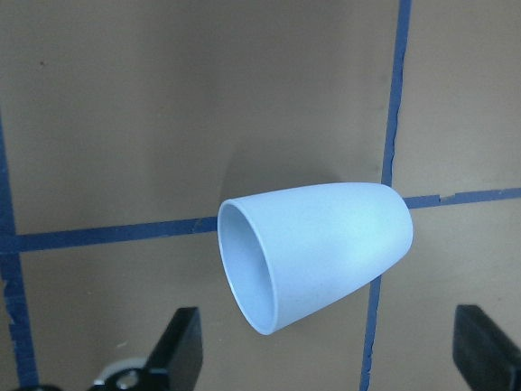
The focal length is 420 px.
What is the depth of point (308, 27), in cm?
25.9
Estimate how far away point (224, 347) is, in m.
0.296
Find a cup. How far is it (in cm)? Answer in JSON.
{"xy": [300, 247], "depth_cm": 21.4}
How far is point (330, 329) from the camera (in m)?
0.333
